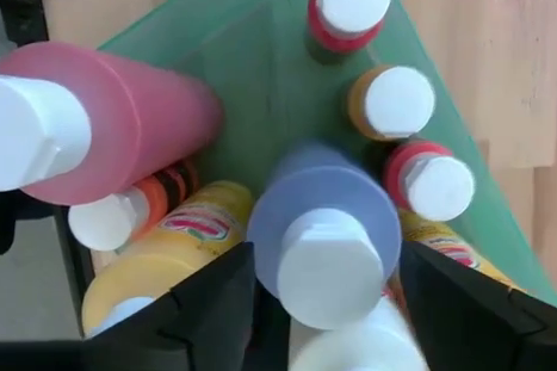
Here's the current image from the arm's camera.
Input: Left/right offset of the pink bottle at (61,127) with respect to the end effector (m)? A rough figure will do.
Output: 0.07 m left or so.
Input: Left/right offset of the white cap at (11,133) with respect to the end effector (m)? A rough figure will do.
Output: 0.08 m left or so.
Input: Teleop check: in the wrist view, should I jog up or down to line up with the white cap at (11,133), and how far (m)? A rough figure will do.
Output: Around 0.04 m up, I think.
